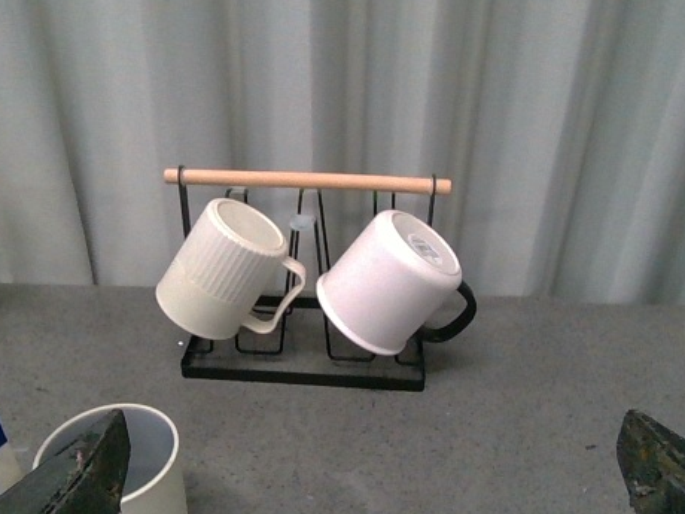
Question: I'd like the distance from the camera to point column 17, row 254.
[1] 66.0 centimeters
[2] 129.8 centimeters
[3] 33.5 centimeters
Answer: 1

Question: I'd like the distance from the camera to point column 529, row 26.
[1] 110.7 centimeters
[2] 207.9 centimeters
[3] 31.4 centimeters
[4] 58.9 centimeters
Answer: 4

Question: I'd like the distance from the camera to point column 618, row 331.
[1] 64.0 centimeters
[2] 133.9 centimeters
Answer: 1

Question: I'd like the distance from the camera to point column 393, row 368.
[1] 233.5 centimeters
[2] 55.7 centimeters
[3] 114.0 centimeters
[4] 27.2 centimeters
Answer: 2

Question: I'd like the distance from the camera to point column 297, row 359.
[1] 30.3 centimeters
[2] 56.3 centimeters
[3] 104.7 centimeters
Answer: 2

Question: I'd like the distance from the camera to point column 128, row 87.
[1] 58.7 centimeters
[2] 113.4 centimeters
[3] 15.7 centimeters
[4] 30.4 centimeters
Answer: 1

